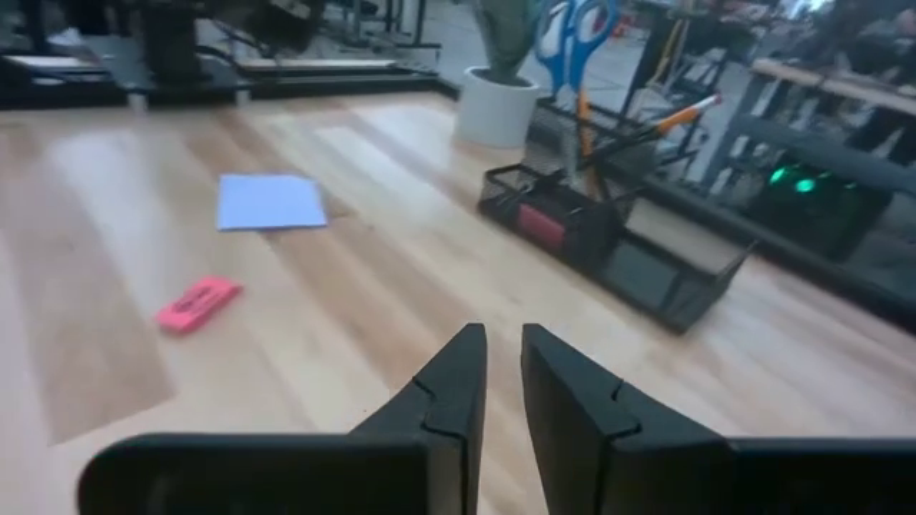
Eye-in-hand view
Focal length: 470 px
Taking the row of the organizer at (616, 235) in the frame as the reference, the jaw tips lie below it.
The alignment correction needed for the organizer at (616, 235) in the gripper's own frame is 130 mm right and 71 mm down.
